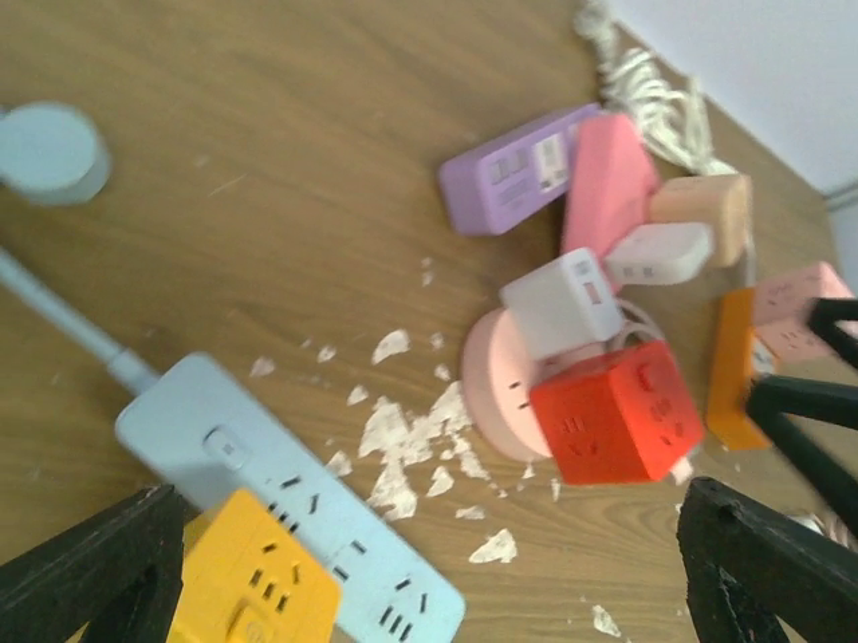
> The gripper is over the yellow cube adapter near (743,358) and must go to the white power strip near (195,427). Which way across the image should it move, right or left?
left
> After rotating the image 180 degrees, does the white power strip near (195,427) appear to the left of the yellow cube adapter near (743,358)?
no
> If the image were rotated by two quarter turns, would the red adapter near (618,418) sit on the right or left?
left
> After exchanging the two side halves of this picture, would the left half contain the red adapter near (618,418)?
yes
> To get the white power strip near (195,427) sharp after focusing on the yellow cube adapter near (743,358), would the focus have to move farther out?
no
